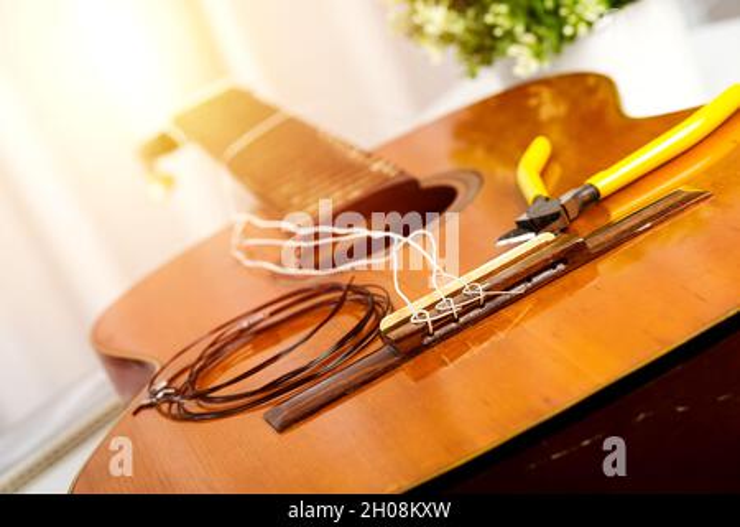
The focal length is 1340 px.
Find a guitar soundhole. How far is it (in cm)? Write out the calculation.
Position in the image: (402, 211)
Edge pixels: (313, 259), (479, 175)
Span in the image = √((479 - 313)² + (259 - 175)²) = 186 px
Actual span ≈ 9.0 cm
Depth = focal length · actual span / span in the image = 1340 · 9.0 / 186 = 64.8 cm
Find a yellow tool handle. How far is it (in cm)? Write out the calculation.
Position in the image: (533, 168)
Edge pixels: (528, 203), (540, 135)
Span in the image = √((540 - 528)² + (203 - 135)²) = 69 px
Actual span ≈ 3.0 cm
Depth = focal length · actual span / span in the image = 1340 · 3.0 / 69 = 58.3 cm
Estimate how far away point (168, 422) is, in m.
0.53
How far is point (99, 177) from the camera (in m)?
0.95
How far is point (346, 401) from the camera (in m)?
0.48
